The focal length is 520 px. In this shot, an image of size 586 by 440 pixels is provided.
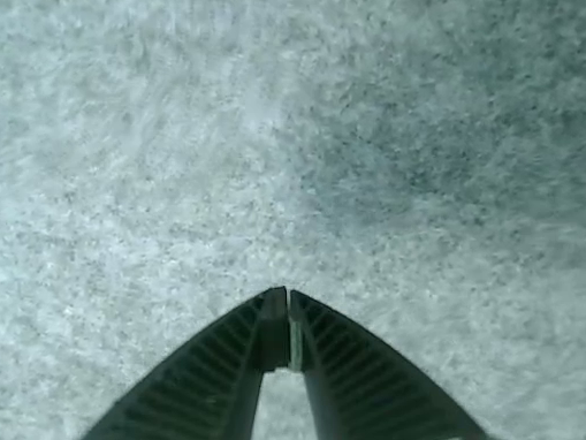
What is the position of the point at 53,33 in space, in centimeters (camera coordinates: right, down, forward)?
(-6.3, -4.9, 14.0)

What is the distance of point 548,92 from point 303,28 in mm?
66

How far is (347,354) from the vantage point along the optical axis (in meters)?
0.103

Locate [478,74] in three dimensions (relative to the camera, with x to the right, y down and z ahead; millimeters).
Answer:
(48, -38, 134)

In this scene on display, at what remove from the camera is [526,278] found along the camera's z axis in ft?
0.498

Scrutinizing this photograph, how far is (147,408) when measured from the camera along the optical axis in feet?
0.290

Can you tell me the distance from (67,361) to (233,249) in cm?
7.0

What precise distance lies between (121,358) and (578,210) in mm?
148

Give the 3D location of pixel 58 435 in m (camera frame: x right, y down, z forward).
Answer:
(-0.082, 0.075, 0.187)

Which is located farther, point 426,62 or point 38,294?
point 38,294

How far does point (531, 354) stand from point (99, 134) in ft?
0.476

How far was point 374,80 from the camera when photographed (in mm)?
136

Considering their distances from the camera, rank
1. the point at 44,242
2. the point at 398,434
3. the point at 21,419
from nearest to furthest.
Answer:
1. the point at 398,434
2. the point at 44,242
3. the point at 21,419

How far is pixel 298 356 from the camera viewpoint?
114 mm

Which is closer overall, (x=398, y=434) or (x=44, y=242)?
(x=398, y=434)

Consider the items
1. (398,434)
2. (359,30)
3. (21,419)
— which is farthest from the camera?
(21,419)

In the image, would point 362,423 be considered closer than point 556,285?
Yes

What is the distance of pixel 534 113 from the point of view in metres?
0.136

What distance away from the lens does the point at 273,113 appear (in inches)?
5.58

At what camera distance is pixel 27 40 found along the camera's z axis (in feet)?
0.462

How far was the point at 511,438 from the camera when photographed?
0.172m

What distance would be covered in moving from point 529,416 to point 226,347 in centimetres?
11.7

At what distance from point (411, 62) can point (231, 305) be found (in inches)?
3.52
